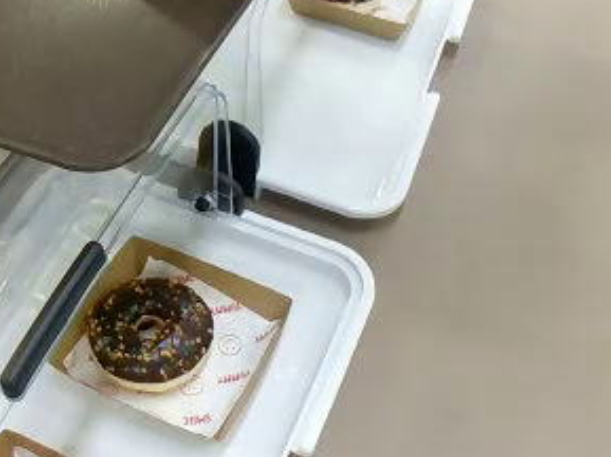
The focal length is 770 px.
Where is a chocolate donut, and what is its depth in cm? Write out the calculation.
Position in the image: (151, 331)
Edge pixels: (87, 334), (212, 334)
Size in the image = 212 - 87 = 125 px
True size ≈ 9.3 cm
Depth = focal length · true size / size in the image = 770 · 9.3 / 125 = 57.3 cm
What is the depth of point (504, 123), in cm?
74.5
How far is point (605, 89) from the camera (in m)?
0.789
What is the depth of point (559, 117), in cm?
75.7
